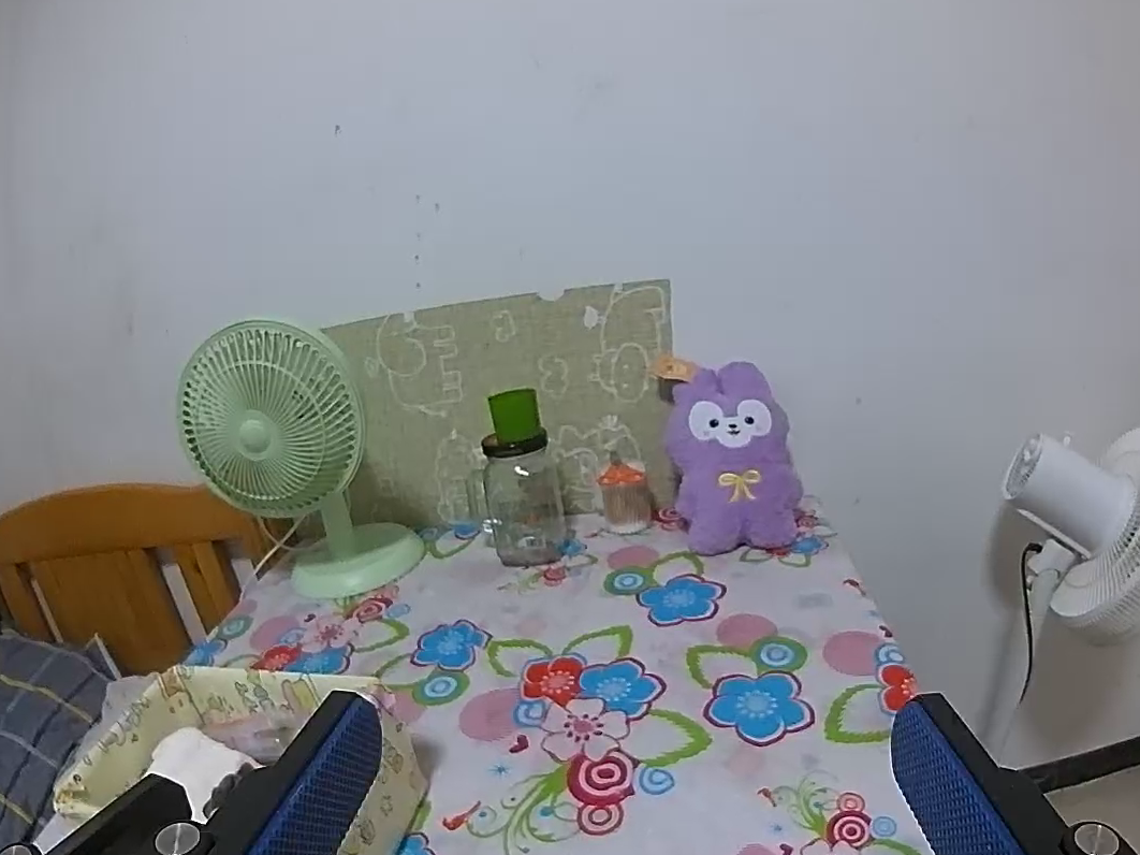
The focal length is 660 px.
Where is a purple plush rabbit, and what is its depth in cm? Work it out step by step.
Position in the image: (734, 460)
Edges: (675, 468), (790, 451)
Apparent span = sqrt((790 - 675)^2 + (468 - 451)^2) = 116 px
Actual span: about 13.0 cm
Distance = focal length * actual span / apparent span = 660 * 13.0 / 116 = 74.0 cm
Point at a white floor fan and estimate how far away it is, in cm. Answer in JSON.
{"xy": [1112, 533], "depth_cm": 63.4}
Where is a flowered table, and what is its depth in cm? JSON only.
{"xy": [640, 748], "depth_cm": 44.4}
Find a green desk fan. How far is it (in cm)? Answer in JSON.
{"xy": [280, 447], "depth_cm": 58.7}
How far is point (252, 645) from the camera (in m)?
0.615
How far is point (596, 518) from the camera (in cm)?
83.3
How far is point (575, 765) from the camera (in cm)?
43.4
